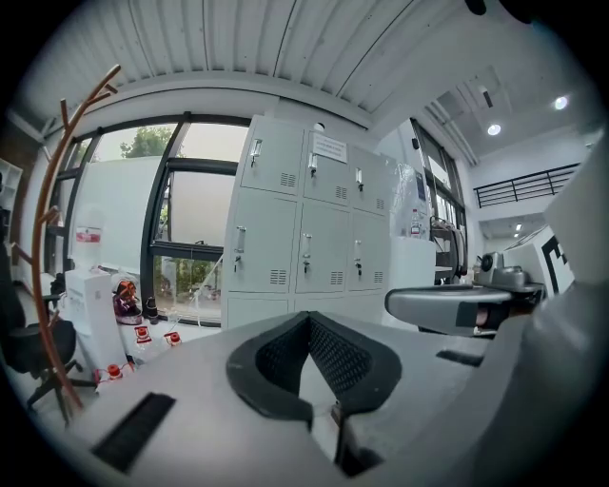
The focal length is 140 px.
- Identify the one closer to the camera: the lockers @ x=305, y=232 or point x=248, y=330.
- Should be point x=248, y=330.
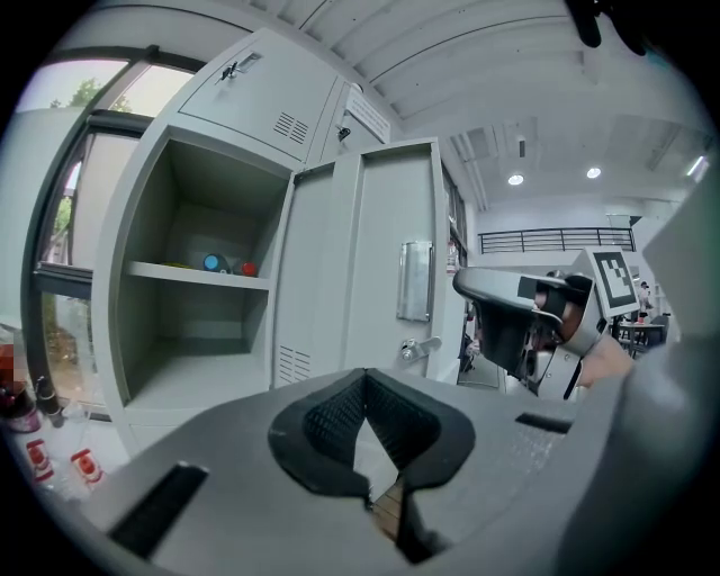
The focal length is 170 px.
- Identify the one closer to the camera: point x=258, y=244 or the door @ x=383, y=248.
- Should be the door @ x=383, y=248.
